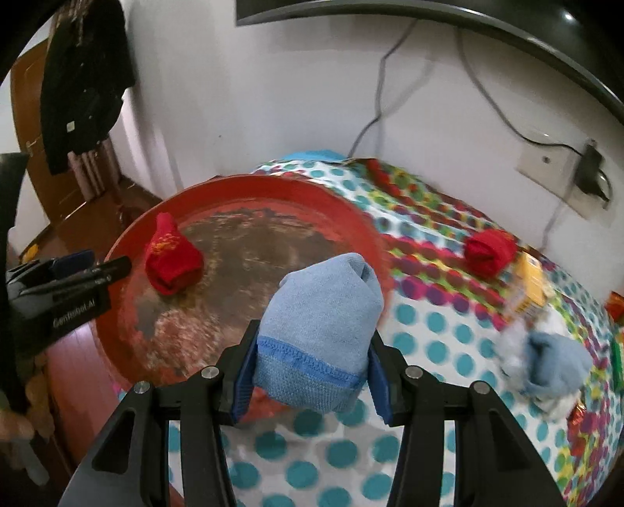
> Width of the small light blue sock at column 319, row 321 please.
I'd say 47 millimetres.
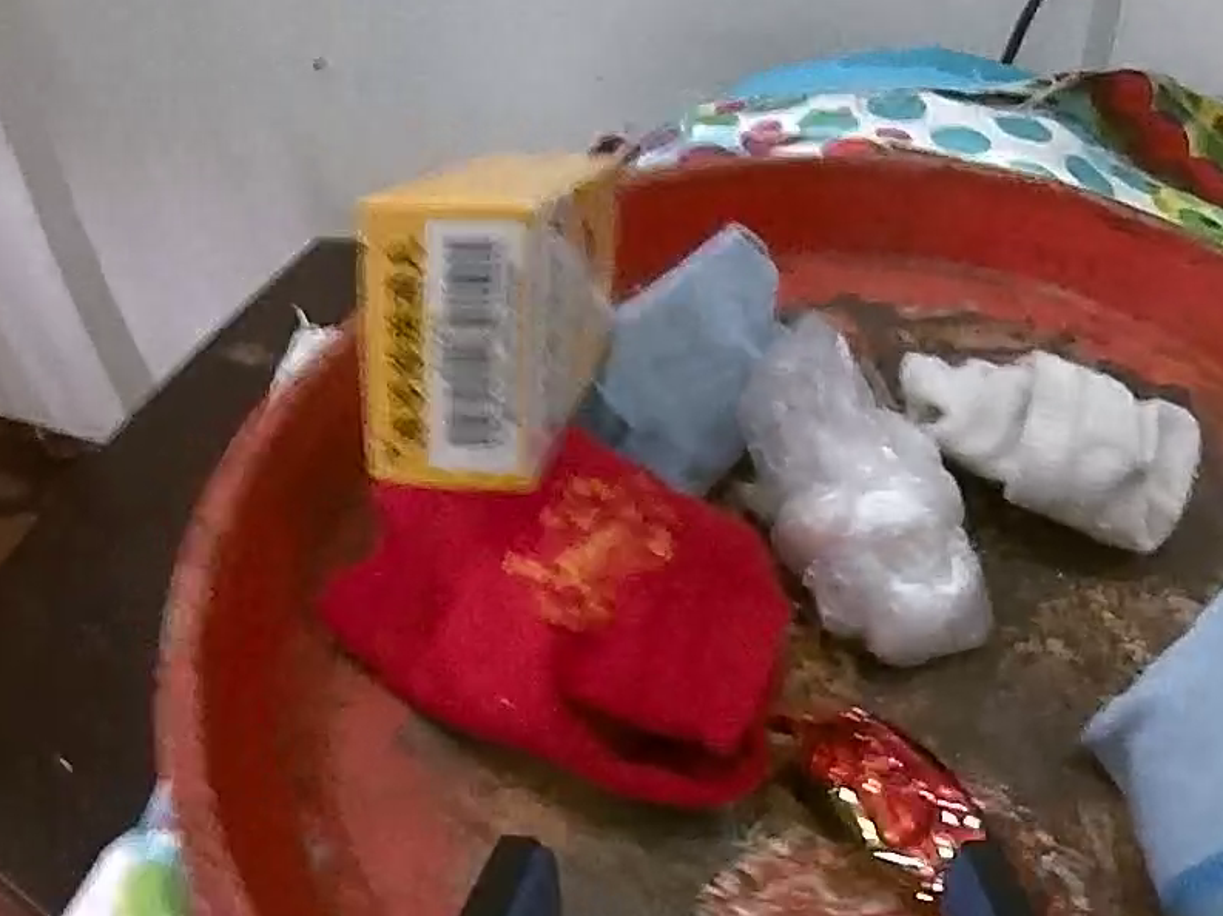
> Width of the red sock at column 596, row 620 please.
I'd say 57 millimetres.
